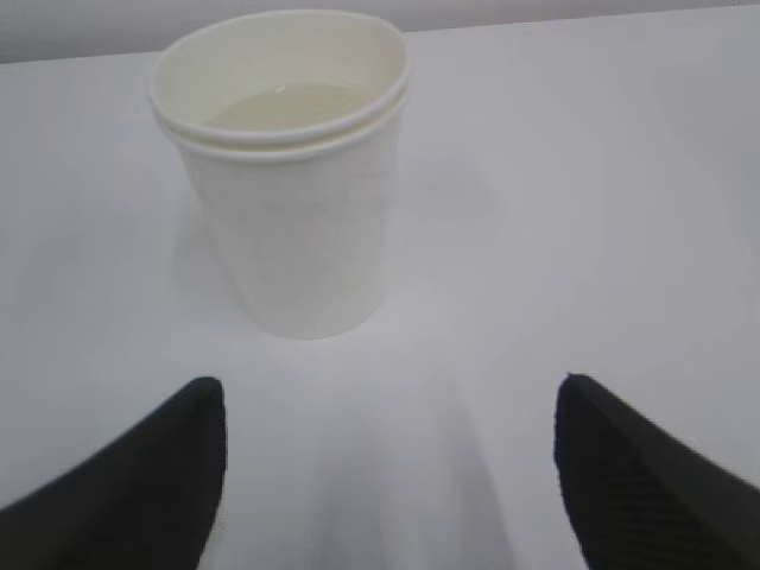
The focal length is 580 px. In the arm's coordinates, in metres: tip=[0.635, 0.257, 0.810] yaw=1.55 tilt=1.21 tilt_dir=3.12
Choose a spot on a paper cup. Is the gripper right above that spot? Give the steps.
Paper cup: pixel (285, 178)
Spot straight below the gripper: (384, 528)
Error right in the image ≈ -0.026 m
Error up in the image ≈ 0.051 m
Image right, in the arm's axes = (cos(yaw), sin(yaw)) = (cos(1.55), sin(1.55)) = (0.021, 1.000)
Image up, in the arm's axes = (-sin(yaw), cos(yaw)) = (-1.000, 0.021)
Move = error right · image right + error up · image up = -0.026 · (0.021, 1.000) + 0.051 · (-1.000, 0.021) = (-0.052, -0.025) m
Target = tip + move = (0.635, 0.257) + (-0.052, -0.025) = (0.583, 0.232) m
Distance to move = √((-0.052)² + (-0.025)²) = 0.058 m
Lined up (within 0.02 m)? 0.058 ≥ 0.02, so no
